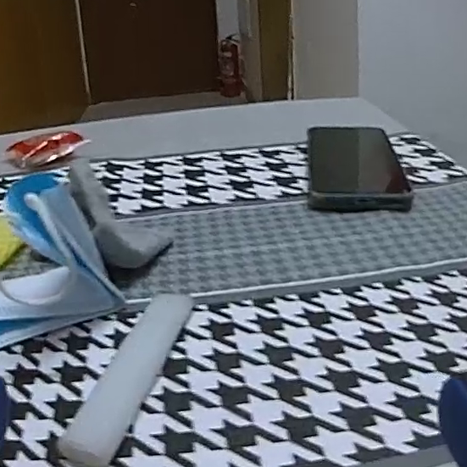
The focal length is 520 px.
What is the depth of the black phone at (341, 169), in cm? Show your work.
Physical span ≈ 7.7 cm
Edges: (308, 169), (403, 169)
Span in the image = 403 - 308 = 95 px
Depth = focal length · physical span / span in the image = 520 · 7.7 / 95 = 42.1 cm
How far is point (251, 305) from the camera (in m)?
0.273
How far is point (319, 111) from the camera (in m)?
0.603
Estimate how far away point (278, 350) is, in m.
0.240
